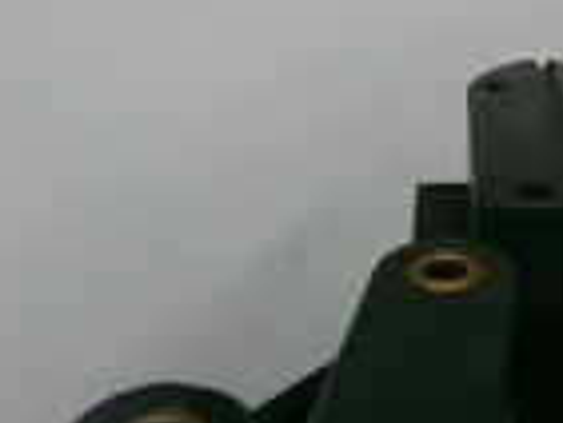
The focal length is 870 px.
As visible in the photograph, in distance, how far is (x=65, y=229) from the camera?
0.553 feet

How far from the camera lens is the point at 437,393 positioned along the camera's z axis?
2.43 inches

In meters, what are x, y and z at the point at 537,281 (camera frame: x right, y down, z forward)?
(0.025, 0.007, 0.083)

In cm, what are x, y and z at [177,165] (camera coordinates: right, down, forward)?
(-1.8, -0.9, 17.2)

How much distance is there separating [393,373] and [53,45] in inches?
5.53

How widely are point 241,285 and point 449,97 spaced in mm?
55

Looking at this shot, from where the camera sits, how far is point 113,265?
0.539ft

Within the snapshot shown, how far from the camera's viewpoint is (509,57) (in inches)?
6.82

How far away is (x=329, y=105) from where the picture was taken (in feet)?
0.570

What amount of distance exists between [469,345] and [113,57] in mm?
133

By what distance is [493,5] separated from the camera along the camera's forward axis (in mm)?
180

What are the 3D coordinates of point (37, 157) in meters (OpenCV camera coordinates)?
(-0.044, -0.010, 0.176)

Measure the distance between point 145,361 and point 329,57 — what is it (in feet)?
0.225

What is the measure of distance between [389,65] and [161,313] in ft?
0.214

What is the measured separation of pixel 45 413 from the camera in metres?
0.154

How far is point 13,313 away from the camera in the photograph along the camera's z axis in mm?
163

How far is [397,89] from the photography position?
17.3cm
